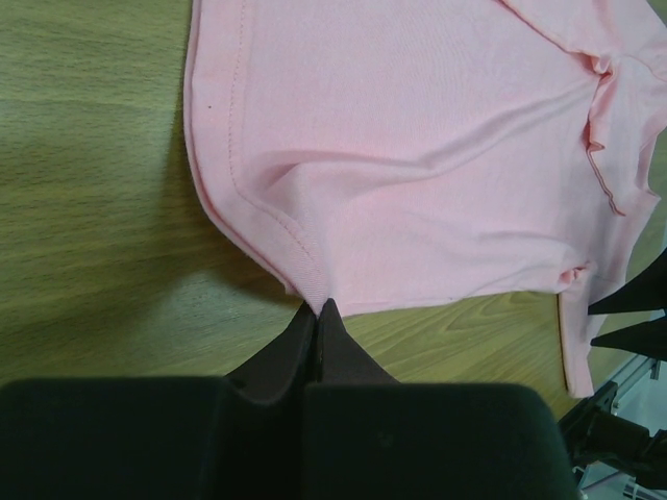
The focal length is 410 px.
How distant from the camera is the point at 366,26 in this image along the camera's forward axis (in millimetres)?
205

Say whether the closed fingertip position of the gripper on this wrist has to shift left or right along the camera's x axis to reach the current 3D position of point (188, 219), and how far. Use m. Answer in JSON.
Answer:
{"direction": "left", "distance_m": 0.055}

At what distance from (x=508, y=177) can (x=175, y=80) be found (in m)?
0.25

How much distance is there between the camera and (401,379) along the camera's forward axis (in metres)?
0.28

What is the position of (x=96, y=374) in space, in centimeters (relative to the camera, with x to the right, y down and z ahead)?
(-9.1, 4.5, 15.4)

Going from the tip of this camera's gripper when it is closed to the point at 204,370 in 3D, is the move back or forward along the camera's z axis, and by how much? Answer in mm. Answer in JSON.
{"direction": "forward", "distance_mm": 33}

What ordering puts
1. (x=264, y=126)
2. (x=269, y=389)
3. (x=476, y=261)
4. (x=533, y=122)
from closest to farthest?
1. (x=269, y=389)
2. (x=264, y=126)
3. (x=476, y=261)
4. (x=533, y=122)

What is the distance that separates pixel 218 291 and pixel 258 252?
28mm

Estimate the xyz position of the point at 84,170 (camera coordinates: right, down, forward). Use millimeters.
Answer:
(-88, -30, 141)

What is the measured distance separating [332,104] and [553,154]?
243mm

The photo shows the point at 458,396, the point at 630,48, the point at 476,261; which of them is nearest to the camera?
the point at 458,396

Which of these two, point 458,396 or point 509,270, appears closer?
point 458,396

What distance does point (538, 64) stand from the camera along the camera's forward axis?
0.31 meters

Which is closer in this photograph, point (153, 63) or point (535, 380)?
point (153, 63)

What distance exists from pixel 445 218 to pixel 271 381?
0.697 feet

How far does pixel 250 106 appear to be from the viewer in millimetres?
173

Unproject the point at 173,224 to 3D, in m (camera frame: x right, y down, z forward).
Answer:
(-0.065, -0.013, 0.163)

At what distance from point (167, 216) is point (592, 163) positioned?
0.41m

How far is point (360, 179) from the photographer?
213 mm

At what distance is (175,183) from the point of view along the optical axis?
0.16m

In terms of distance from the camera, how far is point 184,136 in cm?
16.0

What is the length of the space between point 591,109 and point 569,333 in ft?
0.76

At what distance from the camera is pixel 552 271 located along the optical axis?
377 millimetres

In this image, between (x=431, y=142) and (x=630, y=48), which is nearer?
(x=431, y=142)

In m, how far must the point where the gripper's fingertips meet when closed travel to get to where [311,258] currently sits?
0.03

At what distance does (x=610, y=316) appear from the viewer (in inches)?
20.91

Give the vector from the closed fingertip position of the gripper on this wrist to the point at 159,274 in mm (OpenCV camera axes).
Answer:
(-65, -9, 13)
